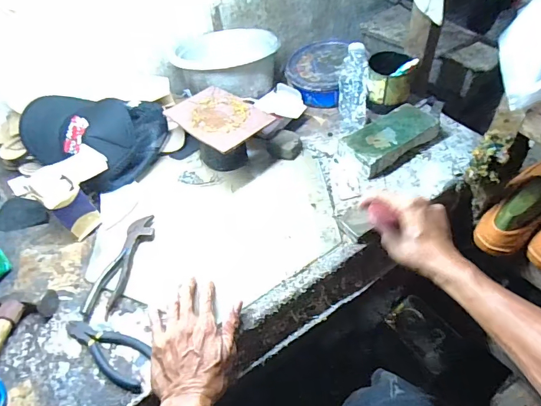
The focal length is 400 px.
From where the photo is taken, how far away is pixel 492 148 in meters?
0.632

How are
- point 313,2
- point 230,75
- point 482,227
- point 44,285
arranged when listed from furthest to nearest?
point 313,2 → point 230,75 → point 482,227 → point 44,285

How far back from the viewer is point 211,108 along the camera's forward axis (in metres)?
0.744

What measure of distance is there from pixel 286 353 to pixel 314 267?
420mm

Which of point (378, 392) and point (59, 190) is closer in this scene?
point (378, 392)

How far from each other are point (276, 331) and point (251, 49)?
0.579m

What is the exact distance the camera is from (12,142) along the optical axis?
763mm

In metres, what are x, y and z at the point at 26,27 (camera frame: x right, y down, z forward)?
(-0.488, -0.351, 0.799)

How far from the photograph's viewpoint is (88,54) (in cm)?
88.4

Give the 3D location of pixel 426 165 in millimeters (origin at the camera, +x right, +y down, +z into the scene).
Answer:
(288, -69, 736)

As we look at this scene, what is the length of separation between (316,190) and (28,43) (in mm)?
657

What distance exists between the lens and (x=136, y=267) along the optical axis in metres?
0.638

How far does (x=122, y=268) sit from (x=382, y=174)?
0.472 meters

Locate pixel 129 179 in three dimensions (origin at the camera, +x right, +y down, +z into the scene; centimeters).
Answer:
(-26.7, -4.5, 75.9)

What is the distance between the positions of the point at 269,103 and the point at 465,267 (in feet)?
1.809

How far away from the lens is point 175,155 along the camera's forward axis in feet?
2.705

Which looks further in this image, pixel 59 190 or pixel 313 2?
pixel 313 2

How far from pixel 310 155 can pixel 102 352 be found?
1.610ft

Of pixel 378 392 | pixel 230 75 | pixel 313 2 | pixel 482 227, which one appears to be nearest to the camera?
pixel 378 392

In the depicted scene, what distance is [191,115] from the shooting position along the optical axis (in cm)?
73.8

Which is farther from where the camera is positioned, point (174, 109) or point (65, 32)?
point (65, 32)

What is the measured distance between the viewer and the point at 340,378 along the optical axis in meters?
0.978

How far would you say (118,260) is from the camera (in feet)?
2.076
